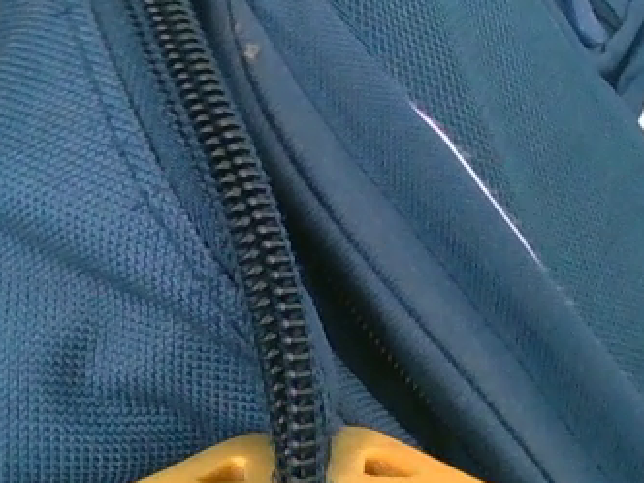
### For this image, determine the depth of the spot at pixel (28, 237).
Roughly 3.8 in.

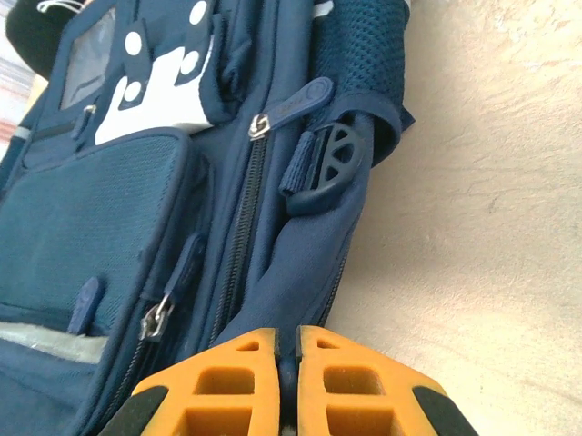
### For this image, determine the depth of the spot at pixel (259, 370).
Roughly 2.7 in.

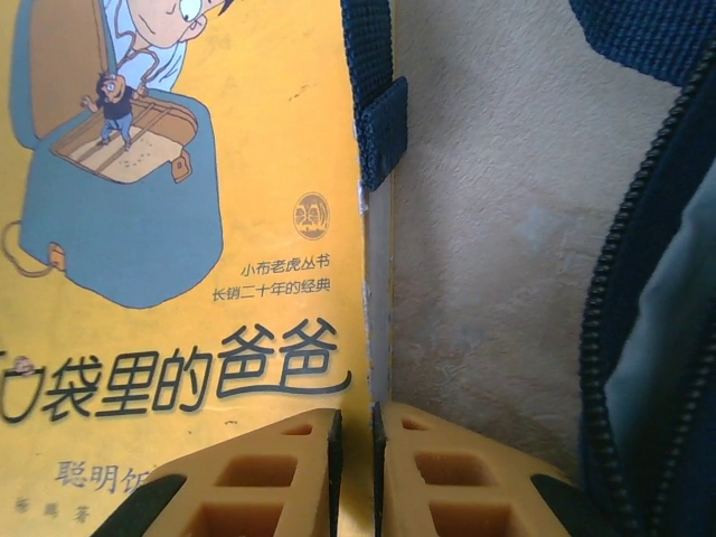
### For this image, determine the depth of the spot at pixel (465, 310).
Roughly 3.5 in.

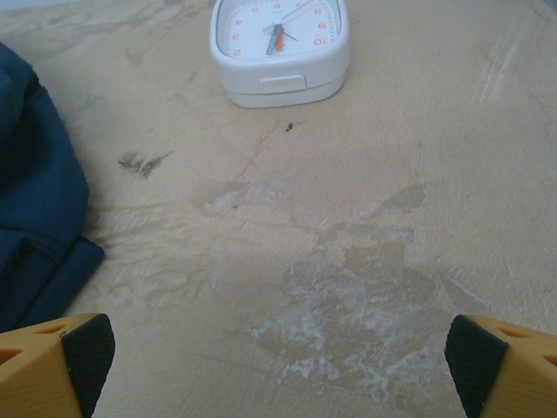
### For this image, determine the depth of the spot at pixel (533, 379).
Roughly 2.5 in.

